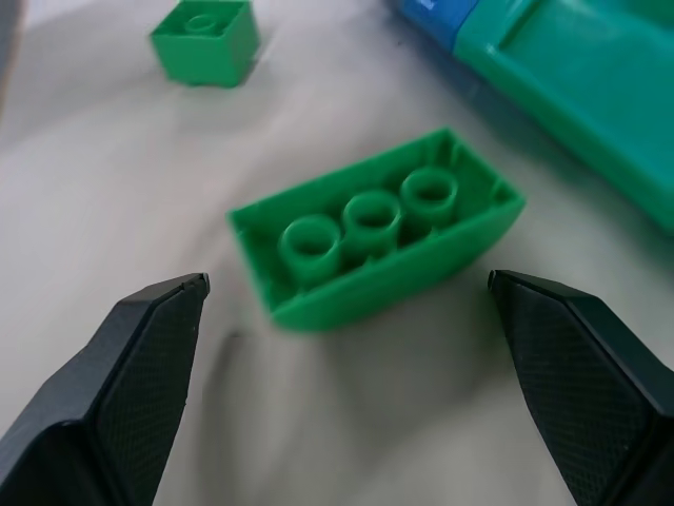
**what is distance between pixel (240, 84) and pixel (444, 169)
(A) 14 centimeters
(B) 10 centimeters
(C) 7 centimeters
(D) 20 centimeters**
(B) 10 centimeters

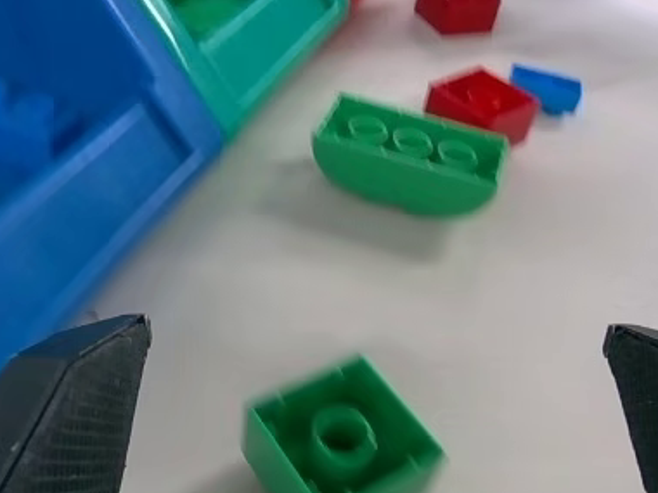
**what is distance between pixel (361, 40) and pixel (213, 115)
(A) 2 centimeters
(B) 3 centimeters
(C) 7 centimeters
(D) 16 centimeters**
(D) 16 centimeters

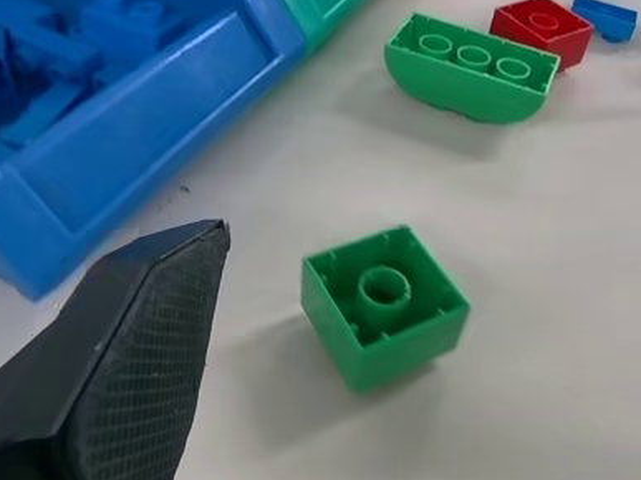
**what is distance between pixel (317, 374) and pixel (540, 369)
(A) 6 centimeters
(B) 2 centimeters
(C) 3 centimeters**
(A) 6 centimeters

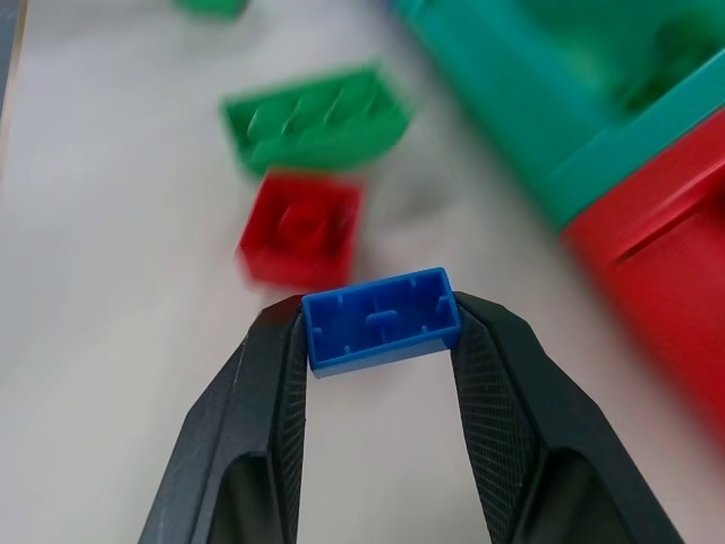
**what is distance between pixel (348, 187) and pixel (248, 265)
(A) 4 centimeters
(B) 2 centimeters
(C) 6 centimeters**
(A) 4 centimeters

